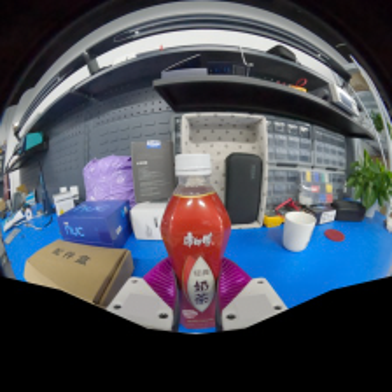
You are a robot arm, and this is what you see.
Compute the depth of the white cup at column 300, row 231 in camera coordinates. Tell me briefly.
Maybe 282 mm.
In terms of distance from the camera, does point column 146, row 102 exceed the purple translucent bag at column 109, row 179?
yep
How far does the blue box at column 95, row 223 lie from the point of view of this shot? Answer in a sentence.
I'd estimate 300 mm.
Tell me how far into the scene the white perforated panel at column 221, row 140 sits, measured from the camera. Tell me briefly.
477 mm or so.
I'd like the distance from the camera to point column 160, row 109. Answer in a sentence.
It's roughly 626 mm from the lens.
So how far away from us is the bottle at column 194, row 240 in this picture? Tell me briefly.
Roughly 94 mm.
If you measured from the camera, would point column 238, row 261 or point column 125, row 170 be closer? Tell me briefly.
Looks like point column 238, row 261.
